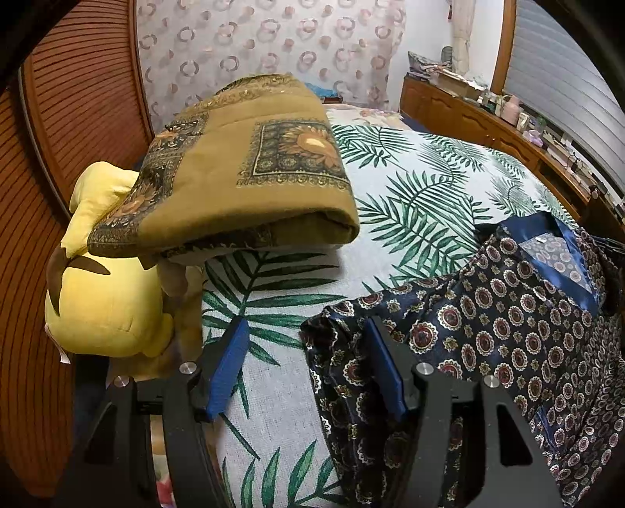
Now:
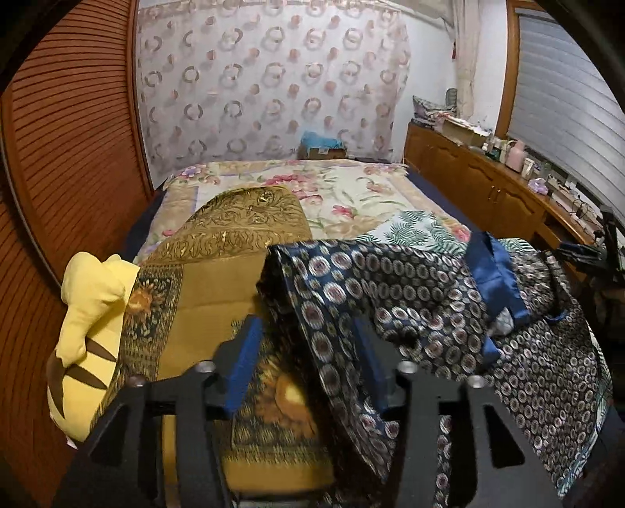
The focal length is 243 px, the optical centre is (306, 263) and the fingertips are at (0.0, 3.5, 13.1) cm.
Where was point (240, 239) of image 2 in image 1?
[259, 91]
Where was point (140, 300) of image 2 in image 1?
[167, 134]
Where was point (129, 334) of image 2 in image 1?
[156, 149]
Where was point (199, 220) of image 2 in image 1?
[222, 92]
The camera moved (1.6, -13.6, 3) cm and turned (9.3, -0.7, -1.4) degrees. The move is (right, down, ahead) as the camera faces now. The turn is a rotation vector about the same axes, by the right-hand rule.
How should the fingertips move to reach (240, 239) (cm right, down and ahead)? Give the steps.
Same point in image 1: (259, 91)
Lens distortion: too large to triangulate
Depth ~ 22.1 cm
Right of the camera ~ -6.2 cm
Down from the camera ~ -2.2 cm
From the fingertips = (right, down, depth) - fingertips = (-6.2, -2.2, 22.1) - (0.0, 3.5, 13.1) = (-6.2, -5.7, 9.0) cm
Would closing now pinch that exact spot? no
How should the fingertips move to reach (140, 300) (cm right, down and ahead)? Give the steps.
Same point in image 1: (167, 134)
Lens distortion: too large to triangulate
Depth ~ 18.1 cm
Right of the camera ~ -15.2 cm
Down from the camera ~ 3.4 cm
From the fingertips = (right, down, depth) - fingertips = (-15.2, 3.4, 18.1) - (0.0, 3.5, 13.1) = (-15.2, -0.1, 5.0) cm
Would closing now pinch that exact spot? no
